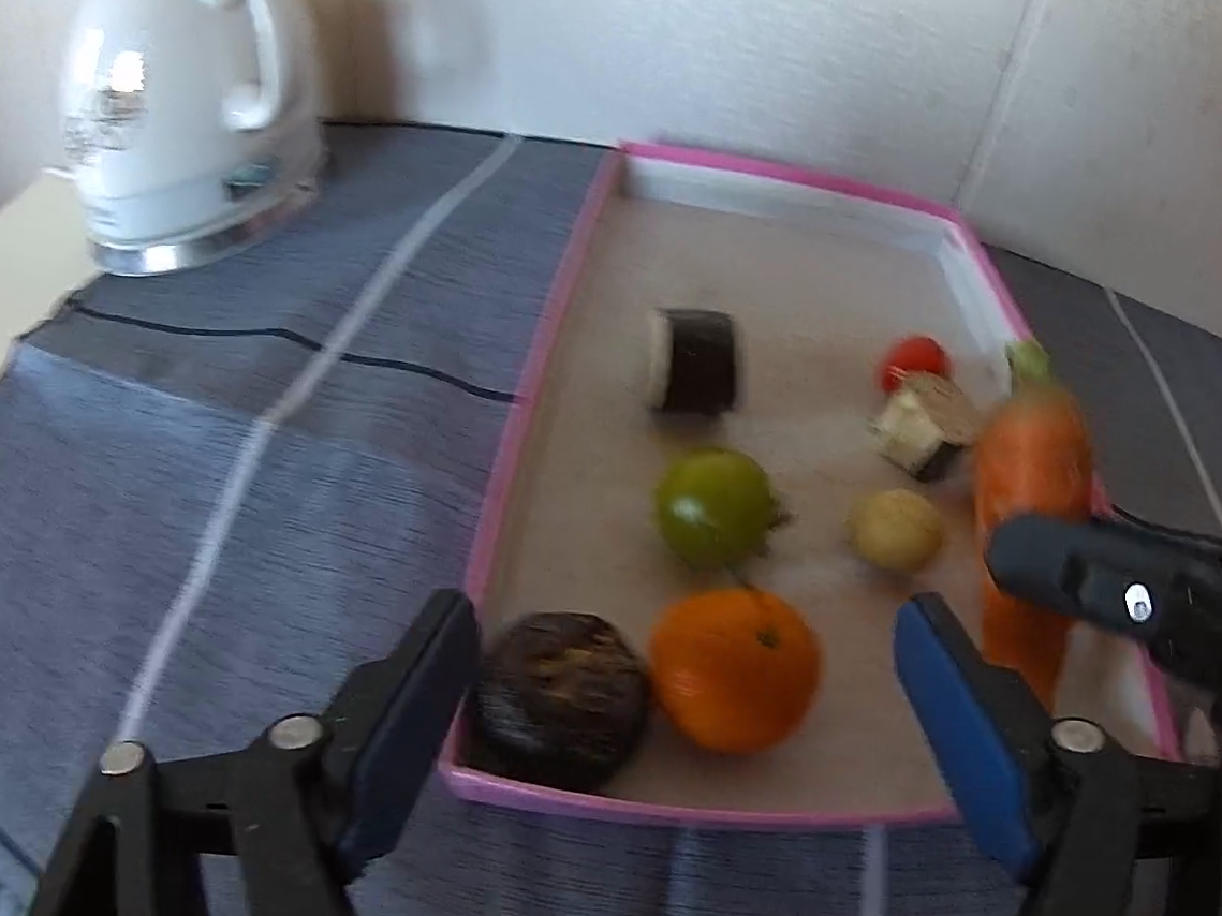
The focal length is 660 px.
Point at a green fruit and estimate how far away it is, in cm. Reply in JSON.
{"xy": [717, 506], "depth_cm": 16.8}
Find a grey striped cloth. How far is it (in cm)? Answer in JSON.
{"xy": [120, 439], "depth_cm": 17.4}
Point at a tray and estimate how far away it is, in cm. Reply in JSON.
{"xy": [824, 269], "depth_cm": 30.9}
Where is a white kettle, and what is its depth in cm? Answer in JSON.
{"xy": [192, 75], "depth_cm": 19.9}
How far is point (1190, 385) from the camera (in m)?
0.31
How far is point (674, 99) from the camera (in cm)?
34.5
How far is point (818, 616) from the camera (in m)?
0.18
